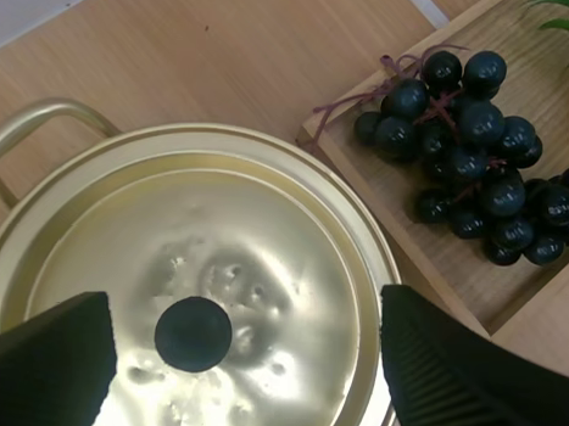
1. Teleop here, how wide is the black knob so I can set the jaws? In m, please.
0.026
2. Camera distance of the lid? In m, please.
0.192
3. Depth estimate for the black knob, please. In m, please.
0.159
